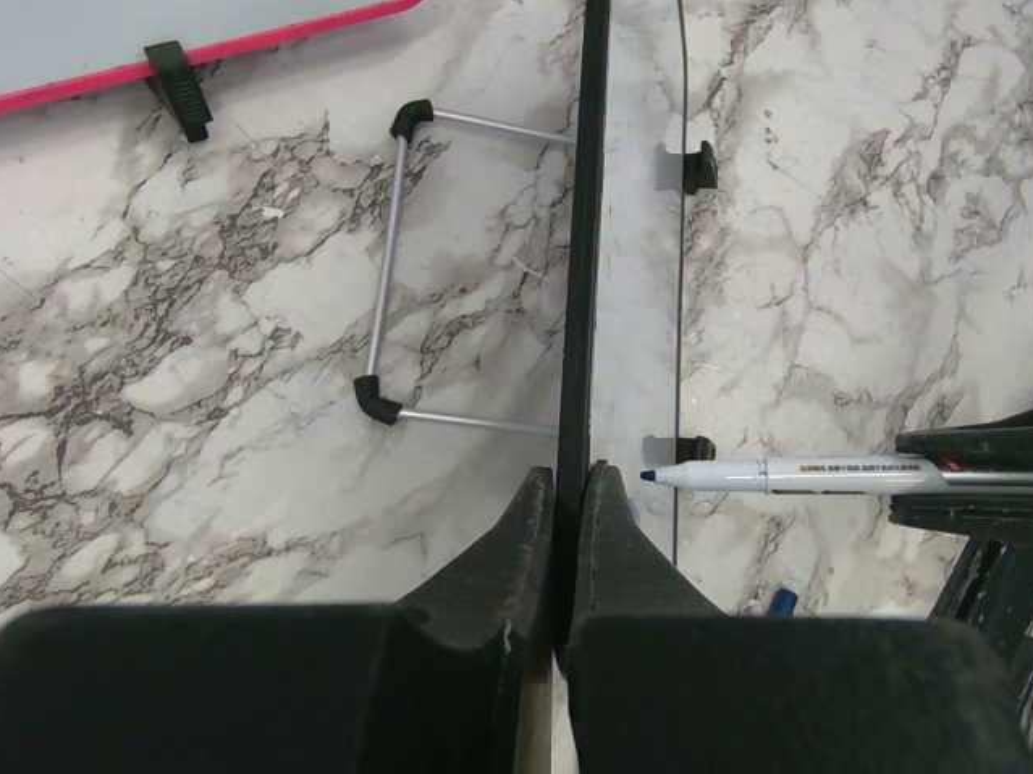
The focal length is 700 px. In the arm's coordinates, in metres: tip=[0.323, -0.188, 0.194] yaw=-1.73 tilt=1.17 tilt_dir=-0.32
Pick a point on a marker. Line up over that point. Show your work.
Marker: at (889, 475)
Where the gripper would land: (446, 536)
Gap right in the picture ~ 0.097 m
Gap up in the picture ~ 0.008 m
Picture right, in the arm's axes = (cos(yaw), sin(yaw)) = (cos(-1.73), sin(-1.73)) = (-0.159, -0.987)
Picture up, in the arm's axes = (-sin(yaw), cos(yaw)) = (0.987, -0.159)
Move = gap right * picture right + gap up * picture up = 0.097 * (-0.159, -0.987) + 0.008 * (0.987, -0.159) = (-0.008, -0.097) m
Target = tip + move = (0.323, -0.188) + (-0.008, -0.097) = (0.315, -0.285) m
Length of the move = sqrt((-0.008)**2 + (-0.097)**2) = 0.097 m
Lined up before the move (within 0.02 m)? 0.097 >= 0.02, so no
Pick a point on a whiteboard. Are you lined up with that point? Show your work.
Whiteboard: at (13, 54)
Where the gripper would land: (446, 536)
Gap right in the picture ~ -0.171 m
Gap up in the picture ~ 0.164 m
Picture right, in the arm's axes = (cos(yaw), sin(yaw)) = (cos(-1.73), sin(-1.73)) = (-0.159, -0.987)
Picture up, in the arm's axes = (-sin(yaw), cos(yaw)) = (0.987, -0.159)
Move = gap right * picture right + gap up * picture up = -0.171 * (-0.159, -0.987) + 0.164 * (0.987, -0.159) = (0.189, 0.143) m
Target = tip + move = (0.323, -0.188) + (0.189, 0.143) = (0.512, -0.045) m
Length of the move = sqrt(0.189**2 + 0.143**2) = 0.237 m
Lined up (within 0.02 m)? 0.237 >= 0.02, so no
